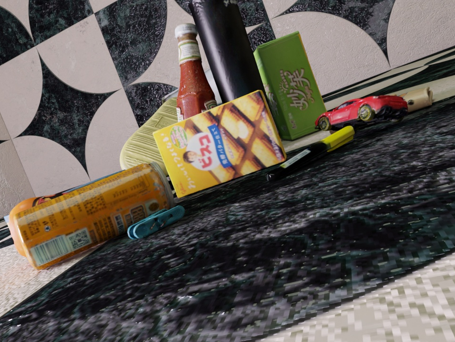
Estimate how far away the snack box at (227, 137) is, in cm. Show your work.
Endpoints: (164, 165), (275, 124)
Real span: about 14.1 cm
Span in the image = sqrt((275 - 164)^2 + (165 - 124)^2) = 118 px
Focal length: about 430 px
Depth = focal length * real span / span in the image = 430 * 14.1 / 118 = 51.4 cm
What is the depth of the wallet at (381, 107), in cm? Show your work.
Endpoints: (316, 120), (432, 101)
Real span: about 14.7 cm
Span in the image = sqrt((432 - 316)^2 + (120 - 101)^2) = 118 px
Depth = focal length * real span / span in the image = 430 * 14.7 / 118 = 53.6 cm
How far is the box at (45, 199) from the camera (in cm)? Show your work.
Endpoints: (23, 256), (121, 170)
Real span: about 18.3 cm
Span in the image = sqrt((121 - 23)^2 + (256 - 170)^2) = 130 px
Depth = focal length * real span / span in the image = 430 * 18.3 / 130 = 60.5 cm
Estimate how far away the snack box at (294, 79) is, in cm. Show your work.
Endpoints: (273, 39), (307, 134)
Real span: about 17.7 cm
Span in the image = sqrt((307 - 273)^2 + (134 - 39)^2) = 101 px
Depth = focal length * real span / span in the image = 430 * 17.7 / 101 = 75.4 cm
